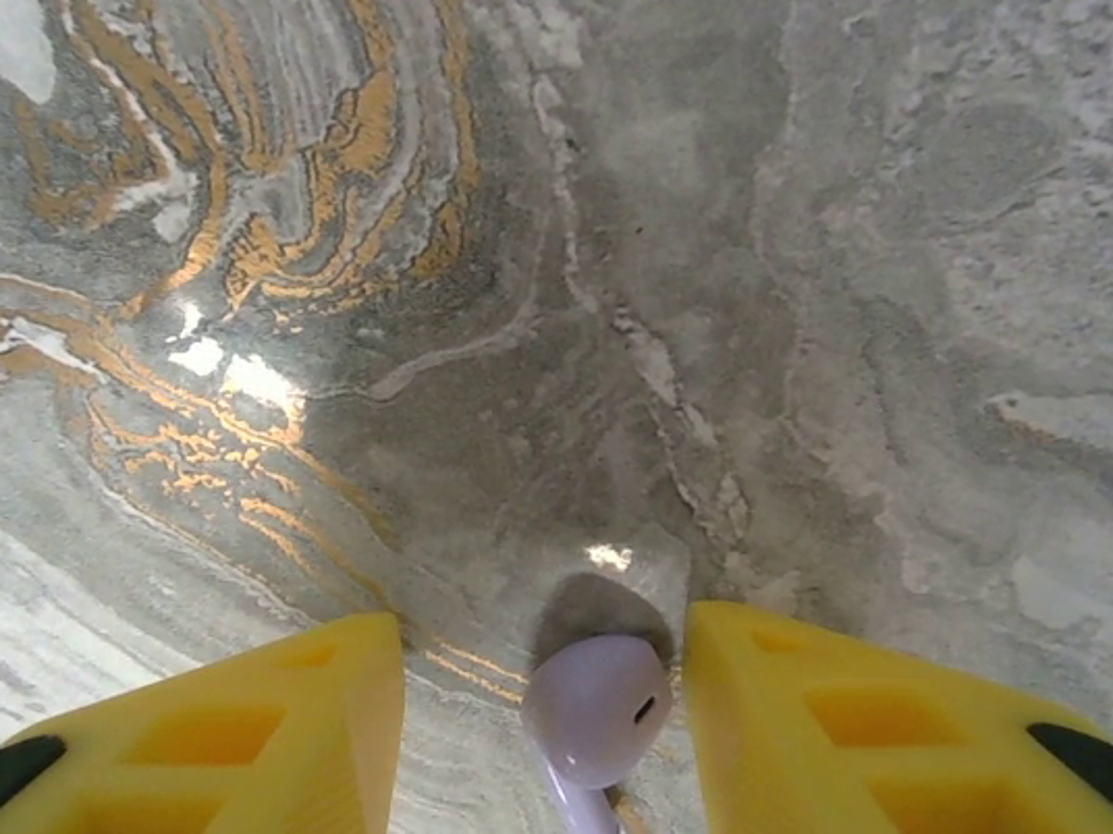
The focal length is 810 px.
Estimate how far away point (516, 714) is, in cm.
10.1
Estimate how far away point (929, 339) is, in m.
0.079
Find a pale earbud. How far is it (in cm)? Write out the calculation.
Location: (599, 700)
Edges: (543, 760), (669, 707)
Apparent span = sqrt((669 - 543)^2 + (760 - 707)^2) = 137 px
Real span: about 1.6 cm
Distance from the camera = focal length * real span / apparent span = 810 * 1.6 / 137 = 9.5 cm
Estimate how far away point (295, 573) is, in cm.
9.6
